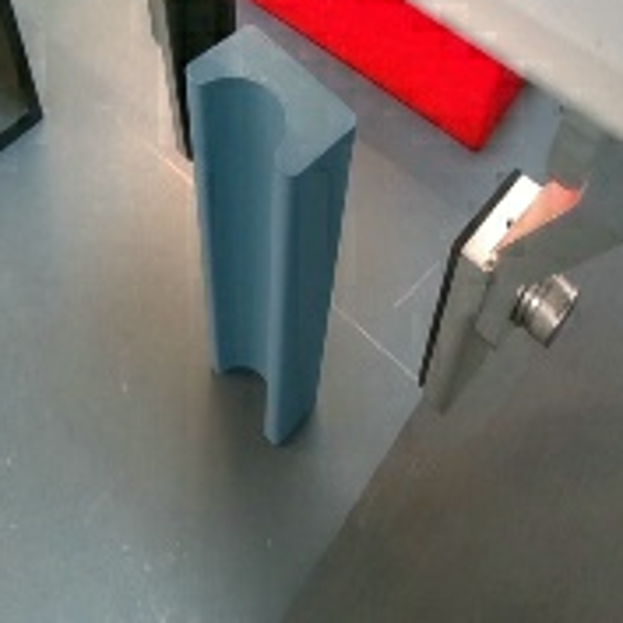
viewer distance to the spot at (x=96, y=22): 12.0 inches
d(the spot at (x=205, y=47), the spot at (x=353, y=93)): 6.6 inches
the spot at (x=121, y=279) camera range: 9.0 inches
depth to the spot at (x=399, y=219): 10.1 inches
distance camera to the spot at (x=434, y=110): 11.2 inches
